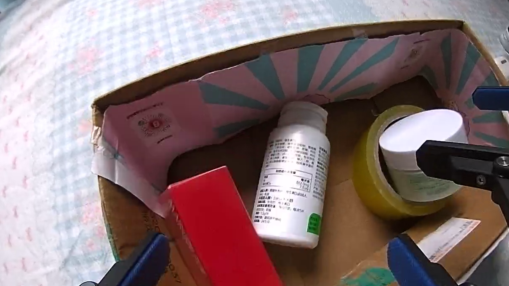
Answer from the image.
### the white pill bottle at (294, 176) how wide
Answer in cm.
4.6 cm

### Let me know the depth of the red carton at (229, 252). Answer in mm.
147 mm

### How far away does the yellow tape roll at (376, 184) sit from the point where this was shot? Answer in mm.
181 mm

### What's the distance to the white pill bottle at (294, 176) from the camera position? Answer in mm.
170 mm

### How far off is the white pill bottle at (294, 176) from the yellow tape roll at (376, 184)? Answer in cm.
6.3 cm

